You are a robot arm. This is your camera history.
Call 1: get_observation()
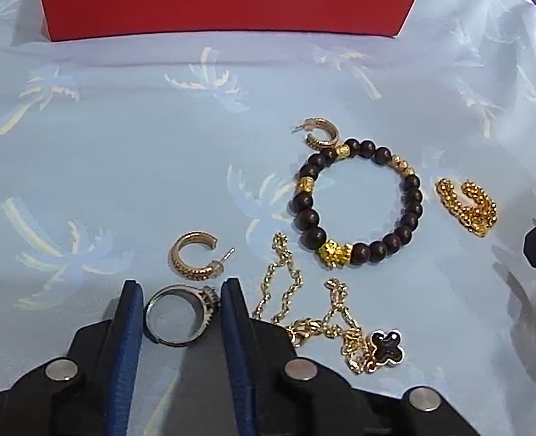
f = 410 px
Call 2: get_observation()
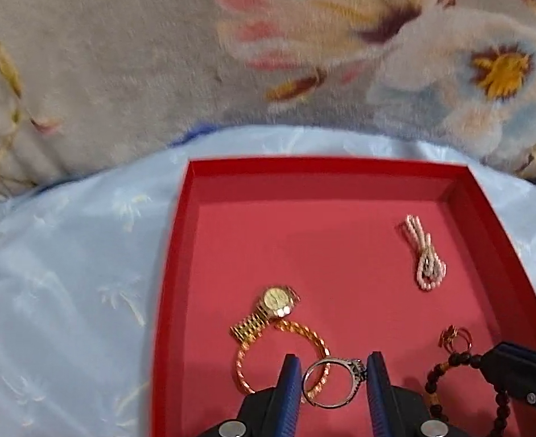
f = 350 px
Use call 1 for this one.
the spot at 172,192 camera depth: 15.5 cm
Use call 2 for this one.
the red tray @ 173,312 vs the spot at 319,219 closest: the red tray @ 173,312
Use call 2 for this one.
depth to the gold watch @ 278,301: 22.3 cm
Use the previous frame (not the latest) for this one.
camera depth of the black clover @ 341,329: 13.7 cm
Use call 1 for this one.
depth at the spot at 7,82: 17.4 cm
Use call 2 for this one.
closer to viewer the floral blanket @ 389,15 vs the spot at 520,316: the spot at 520,316
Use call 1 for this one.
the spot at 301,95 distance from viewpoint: 20.8 cm
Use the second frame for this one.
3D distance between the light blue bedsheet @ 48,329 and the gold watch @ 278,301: 17.9 cm
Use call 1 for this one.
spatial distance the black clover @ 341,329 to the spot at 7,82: 19.5 cm
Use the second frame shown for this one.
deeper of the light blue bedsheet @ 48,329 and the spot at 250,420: the light blue bedsheet @ 48,329
